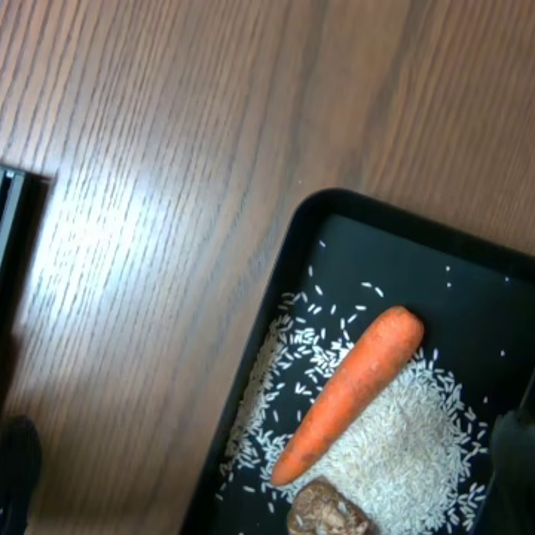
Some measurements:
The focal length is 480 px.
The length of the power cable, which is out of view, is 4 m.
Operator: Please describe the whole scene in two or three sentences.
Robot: A black tray with rounded corners rests on a brown wood-grain surface and contains a carrot, a pile of white rice-like grains and a lumpy brown object. Dark objects are partly visible at the left and right edges of the view. A bright reflection of light appears on the surface to the left of the tray.
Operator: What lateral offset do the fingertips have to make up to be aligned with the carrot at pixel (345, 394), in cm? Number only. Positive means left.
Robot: -4.7
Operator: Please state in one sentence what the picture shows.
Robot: The picture shows a black tray holding a carrot, scattered white rice-like grains and a lumpy brown object on a wood-grain surface.
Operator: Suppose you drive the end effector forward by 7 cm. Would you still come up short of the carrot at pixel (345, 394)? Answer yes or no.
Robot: Yes
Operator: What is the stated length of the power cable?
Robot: The stated length of the power cable is 4 m.
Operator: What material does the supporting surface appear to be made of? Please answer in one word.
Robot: Wood
